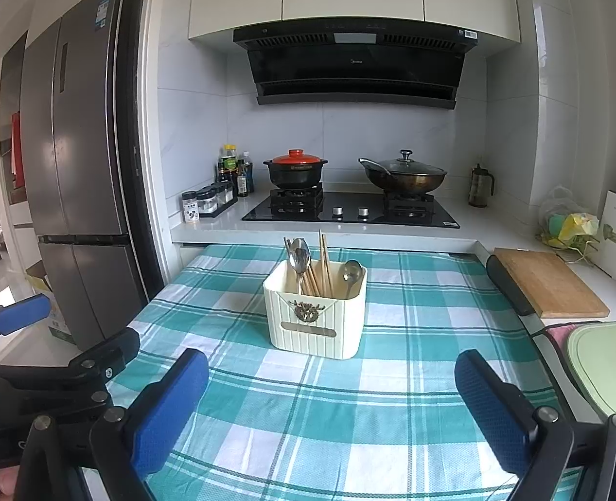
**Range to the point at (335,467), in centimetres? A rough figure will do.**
About 30 centimetres

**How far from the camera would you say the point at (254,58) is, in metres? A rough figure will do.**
About 1.05 metres

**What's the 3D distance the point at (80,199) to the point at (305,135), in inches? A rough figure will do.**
About 42 inches

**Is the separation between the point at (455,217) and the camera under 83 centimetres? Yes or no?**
No

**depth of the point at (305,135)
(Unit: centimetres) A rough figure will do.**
About 136 centimetres

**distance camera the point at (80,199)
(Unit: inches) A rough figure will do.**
About 38 inches

